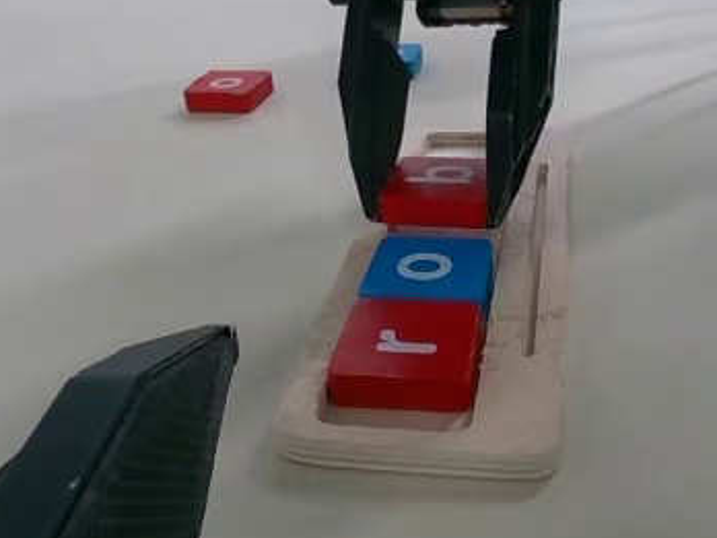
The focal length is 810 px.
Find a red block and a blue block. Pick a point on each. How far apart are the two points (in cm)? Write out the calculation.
Red block: at (404, 355), depth ≈ 17.1 cm
Blue block: at (427, 269), depth ≈ 19.6 cm
Gap across the image ≈ 2.0 cm
Depth gap = 19.6 - 17.1 = 2.5 cm
Total distance = √(gap across the image² + depth gap²) = √(2.0² + 2.5²) = 3.2 cm
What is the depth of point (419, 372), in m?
0.167
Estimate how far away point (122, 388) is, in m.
0.073
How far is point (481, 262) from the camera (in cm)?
19.7
